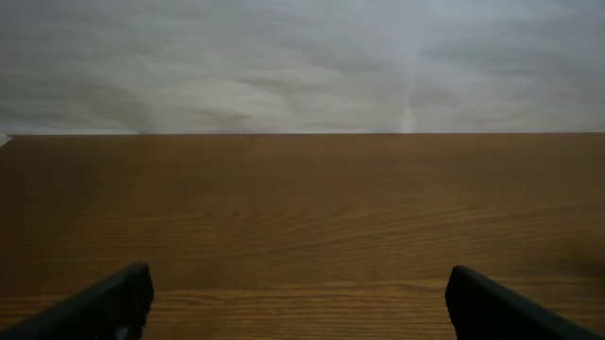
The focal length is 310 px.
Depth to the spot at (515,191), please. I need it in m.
That's 0.458 m.
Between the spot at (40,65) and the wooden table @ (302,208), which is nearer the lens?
The wooden table @ (302,208) is nearer the lens.
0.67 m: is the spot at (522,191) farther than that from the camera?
no
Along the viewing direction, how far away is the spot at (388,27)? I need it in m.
Its depth is about 0.552 m.
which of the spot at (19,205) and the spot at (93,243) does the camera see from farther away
The spot at (19,205) is farther.
